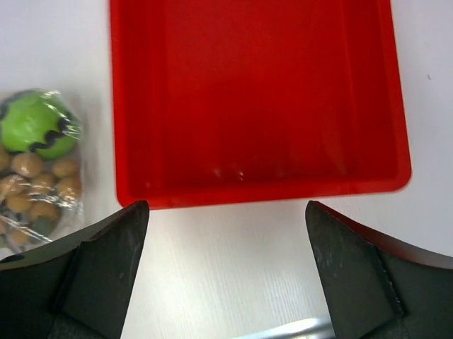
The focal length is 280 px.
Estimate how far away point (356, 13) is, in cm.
30.9
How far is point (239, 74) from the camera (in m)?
0.354
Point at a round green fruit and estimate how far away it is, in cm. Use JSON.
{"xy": [38, 123], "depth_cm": 29.7}
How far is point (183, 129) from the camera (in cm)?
35.6
